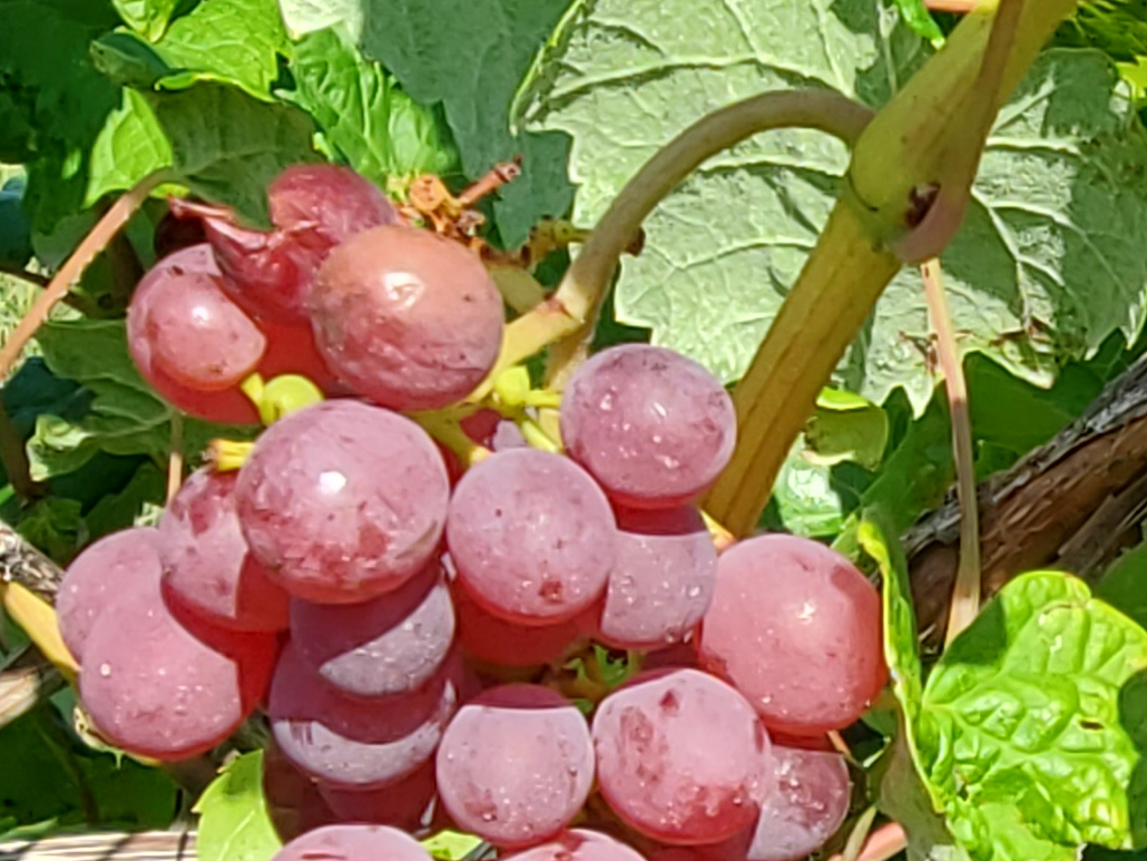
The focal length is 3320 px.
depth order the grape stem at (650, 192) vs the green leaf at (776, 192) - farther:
the green leaf
